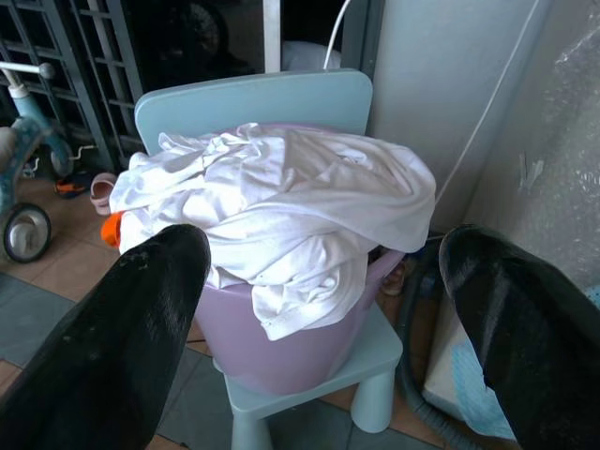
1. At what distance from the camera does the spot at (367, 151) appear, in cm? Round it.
45 centimetres
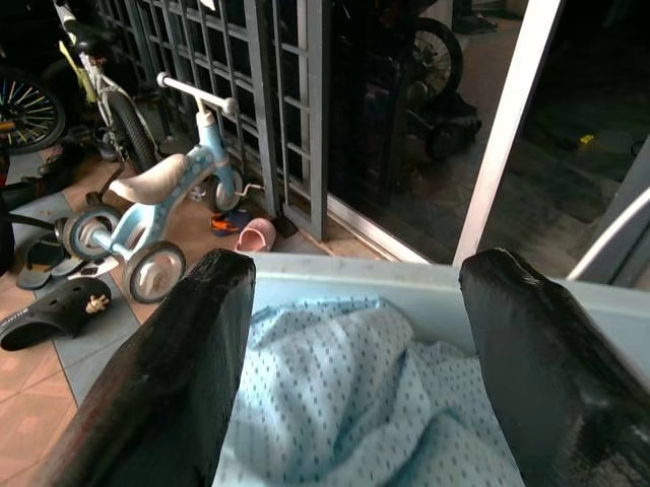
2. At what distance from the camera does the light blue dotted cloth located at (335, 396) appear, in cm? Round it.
21 centimetres
